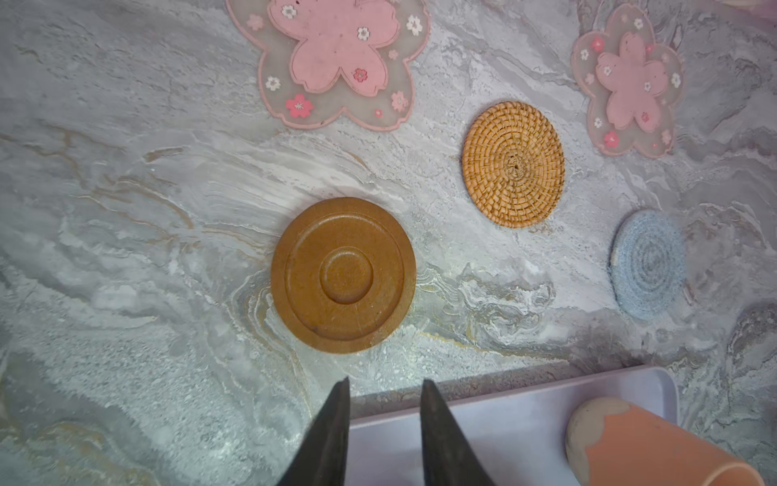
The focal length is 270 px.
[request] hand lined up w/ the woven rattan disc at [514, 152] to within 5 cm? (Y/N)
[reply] N
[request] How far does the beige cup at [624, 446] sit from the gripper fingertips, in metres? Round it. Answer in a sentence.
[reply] The beige cup at [624, 446] sits 0.25 m from the gripper's fingertips.
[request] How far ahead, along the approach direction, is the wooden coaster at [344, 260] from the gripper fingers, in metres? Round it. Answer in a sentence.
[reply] The fingertips would come level with the wooden coaster at [344, 260] after a forward move of 0.12 m.
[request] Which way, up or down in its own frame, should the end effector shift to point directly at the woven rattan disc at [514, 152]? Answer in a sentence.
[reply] To aim directly at the woven rattan disc at [514, 152], the end effector must shift, in its own frame, up.
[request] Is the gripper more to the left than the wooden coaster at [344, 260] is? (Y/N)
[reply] N
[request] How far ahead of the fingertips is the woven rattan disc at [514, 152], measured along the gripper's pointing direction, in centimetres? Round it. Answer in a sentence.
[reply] Ignoring sideways offset, the woven rattan disc at [514, 152] is ahead of the fingertips along the tool axis by 19 cm.
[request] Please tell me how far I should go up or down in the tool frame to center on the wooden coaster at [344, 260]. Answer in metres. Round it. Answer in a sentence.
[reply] The up/down offset of the wooden coaster at [344, 260] from the tool axis, in the end effector's frame, is 0.02 m down.
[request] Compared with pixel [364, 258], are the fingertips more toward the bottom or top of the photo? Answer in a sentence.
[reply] The fingertips are nearer the bottom of the photo than pixel [364, 258].
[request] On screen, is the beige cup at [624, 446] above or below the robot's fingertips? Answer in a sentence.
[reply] In the image, the beige cup at [624, 446] is below the robot's fingertips.
